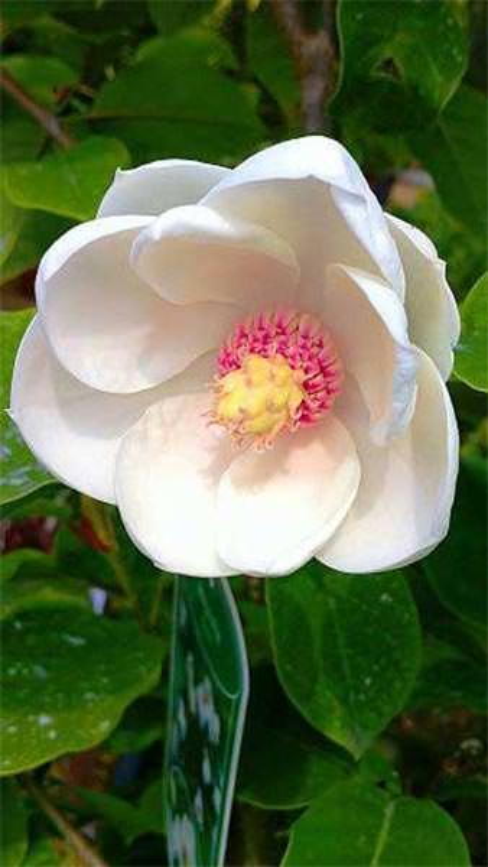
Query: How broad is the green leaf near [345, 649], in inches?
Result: ~2.0 inches
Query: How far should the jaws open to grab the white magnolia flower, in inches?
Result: ~4.0 inches
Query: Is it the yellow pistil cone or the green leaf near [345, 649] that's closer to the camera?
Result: The yellow pistil cone
